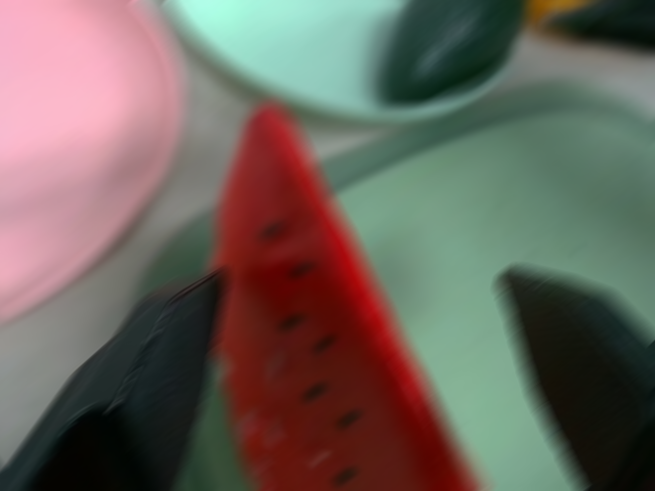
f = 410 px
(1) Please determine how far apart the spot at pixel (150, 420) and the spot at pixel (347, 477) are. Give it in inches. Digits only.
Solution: 2.2
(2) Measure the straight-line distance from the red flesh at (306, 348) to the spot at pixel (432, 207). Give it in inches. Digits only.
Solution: 4.9
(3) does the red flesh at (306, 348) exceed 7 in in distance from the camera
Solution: No.
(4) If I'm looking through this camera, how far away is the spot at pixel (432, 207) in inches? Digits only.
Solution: 7.9
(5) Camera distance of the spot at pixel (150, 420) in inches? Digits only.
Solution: 2.5
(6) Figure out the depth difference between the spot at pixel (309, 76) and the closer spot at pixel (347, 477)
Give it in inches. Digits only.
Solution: 4.6
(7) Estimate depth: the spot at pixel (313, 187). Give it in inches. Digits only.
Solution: 3.8
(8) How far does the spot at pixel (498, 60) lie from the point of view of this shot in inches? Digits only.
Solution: 8.4
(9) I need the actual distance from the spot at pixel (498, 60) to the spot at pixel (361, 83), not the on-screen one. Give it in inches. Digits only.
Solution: 2.9
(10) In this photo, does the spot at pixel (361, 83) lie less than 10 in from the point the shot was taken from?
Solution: Yes.
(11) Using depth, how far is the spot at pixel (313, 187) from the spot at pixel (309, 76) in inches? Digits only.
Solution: 5.6
